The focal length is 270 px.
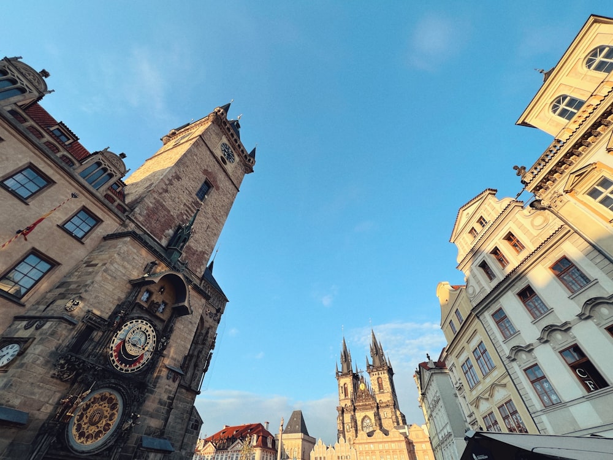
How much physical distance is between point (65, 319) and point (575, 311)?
60.2 feet

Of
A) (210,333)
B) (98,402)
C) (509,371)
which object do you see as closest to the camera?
(98,402)

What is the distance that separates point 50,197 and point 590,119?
21844 mm

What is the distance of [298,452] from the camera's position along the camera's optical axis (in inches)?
2766

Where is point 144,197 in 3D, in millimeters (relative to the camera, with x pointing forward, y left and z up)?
(14969, 8878, 1803)

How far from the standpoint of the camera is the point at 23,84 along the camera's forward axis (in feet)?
37.4

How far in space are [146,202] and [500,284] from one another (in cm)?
1935

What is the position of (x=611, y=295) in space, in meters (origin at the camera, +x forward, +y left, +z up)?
(9.52, -10.66, -2.28)

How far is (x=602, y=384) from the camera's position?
31.5 ft

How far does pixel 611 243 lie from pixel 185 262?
1949 cm

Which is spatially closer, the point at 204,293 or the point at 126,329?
the point at 126,329

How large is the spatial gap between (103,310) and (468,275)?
778 inches

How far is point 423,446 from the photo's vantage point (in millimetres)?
58219

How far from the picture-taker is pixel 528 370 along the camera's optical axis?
489 inches

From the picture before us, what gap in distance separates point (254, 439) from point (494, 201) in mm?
72290

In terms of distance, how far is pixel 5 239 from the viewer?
29.7 ft

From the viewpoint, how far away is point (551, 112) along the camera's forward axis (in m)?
15.1

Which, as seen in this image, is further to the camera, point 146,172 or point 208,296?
point 146,172

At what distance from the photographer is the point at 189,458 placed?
1362 centimetres

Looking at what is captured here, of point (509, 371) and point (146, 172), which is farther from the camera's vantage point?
point (146, 172)

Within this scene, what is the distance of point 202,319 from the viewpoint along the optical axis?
56.2 ft

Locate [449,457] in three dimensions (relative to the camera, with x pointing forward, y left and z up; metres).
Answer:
(25.38, -13.28, -21.22)

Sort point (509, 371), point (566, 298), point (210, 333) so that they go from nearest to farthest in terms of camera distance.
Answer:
point (566, 298) < point (509, 371) < point (210, 333)
